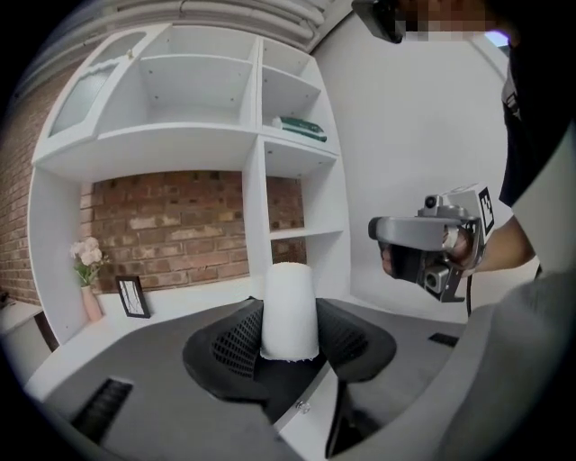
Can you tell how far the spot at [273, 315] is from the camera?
Approx. 8.1 cm
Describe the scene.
A white shelving unit stands against a brick wall, above a grey surface with a vase of flowers and a picture frame. A black gripper is in the foreground with a white roll between its jaws. On the right, a person is holding another handheld device.
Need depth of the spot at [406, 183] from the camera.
Approx. 49.1 cm
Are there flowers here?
Yes, in a pink vase.
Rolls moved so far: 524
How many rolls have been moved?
524 rolls have been moved so far.
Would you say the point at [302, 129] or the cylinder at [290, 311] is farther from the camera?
The point at [302, 129]
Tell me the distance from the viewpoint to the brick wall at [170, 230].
Approx. 43.8 cm
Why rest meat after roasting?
Resting lets the juices settle so the meat stays moist when it is cut.
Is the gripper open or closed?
It is closed around a white roll.
